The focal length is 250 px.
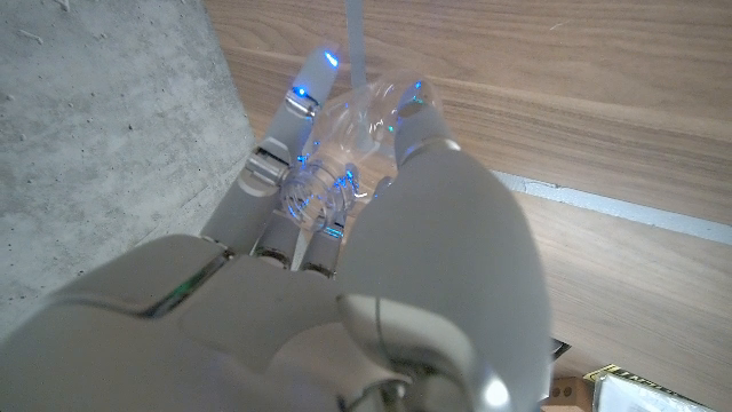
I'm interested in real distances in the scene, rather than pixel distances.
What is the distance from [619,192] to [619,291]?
0.452 feet

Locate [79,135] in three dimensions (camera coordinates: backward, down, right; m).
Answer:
(-0.268, -0.075, -0.297)

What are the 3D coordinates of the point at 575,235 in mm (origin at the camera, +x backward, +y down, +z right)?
(-282, 24, 239)

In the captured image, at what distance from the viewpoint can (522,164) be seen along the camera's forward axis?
26.1cm

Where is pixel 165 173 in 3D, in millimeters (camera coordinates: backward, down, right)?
(-351, -50, -271)

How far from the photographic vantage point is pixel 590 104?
206mm

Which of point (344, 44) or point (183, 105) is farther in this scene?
point (183, 105)

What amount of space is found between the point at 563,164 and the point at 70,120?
49.2 cm

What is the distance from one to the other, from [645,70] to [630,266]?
0.647 feet

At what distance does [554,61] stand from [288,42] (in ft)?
0.890

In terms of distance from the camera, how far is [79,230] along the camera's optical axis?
0.954ft

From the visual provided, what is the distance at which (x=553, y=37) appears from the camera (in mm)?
192

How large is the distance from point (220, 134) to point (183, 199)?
4.28 inches

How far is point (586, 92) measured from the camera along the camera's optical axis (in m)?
0.202

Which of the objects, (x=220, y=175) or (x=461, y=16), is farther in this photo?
(x=220, y=175)

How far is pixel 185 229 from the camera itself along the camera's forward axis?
0.403 meters

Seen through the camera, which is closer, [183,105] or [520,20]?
[520,20]

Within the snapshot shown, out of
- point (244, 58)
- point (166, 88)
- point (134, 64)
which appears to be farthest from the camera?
point (244, 58)

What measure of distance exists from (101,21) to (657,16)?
0.466m

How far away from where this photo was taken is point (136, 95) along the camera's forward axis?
29.9 cm

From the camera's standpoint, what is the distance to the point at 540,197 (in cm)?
27.4

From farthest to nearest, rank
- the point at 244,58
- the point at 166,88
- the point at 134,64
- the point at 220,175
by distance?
the point at 220,175 → the point at 244,58 → the point at 166,88 → the point at 134,64

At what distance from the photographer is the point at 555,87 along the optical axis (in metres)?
0.210
